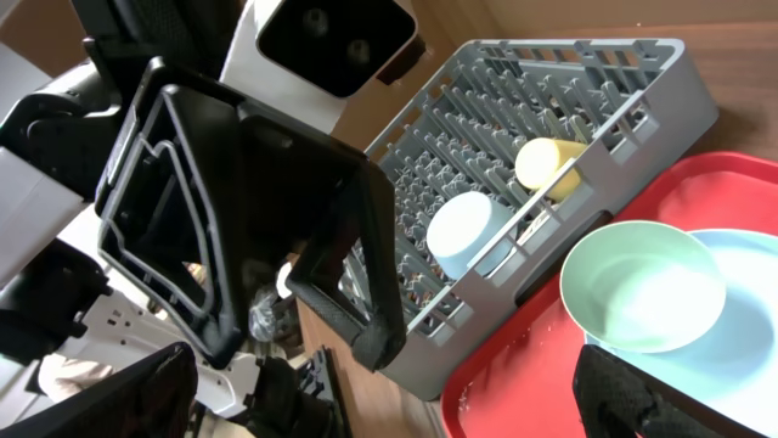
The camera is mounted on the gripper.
**Question:** the light blue plate at 720,370 relative to the jaws, all three axes please
Reply in plain English.
**Answer:** Roughly 10.2 in to the right, 6.4 in down and 6.2 in forward.

**Question:** How far to the side of the end effector does the red tray at 506,399 lie? Tell me briefly.
**Answer:** That's 4.9 in to the right.

**Question:** How far ahead of your fingertips is the red tray at 506,399, counting only the way the gripper faces? Tell me briefly.
**Answer:** 8.9 in ahead.

**Question:** Need the vertical delta between the gripper's pointing axis and the red tray at 506,399 in end-effector coordinates. Tell me briefly.
**Answer:** Moving 10.8 in down aligns it.

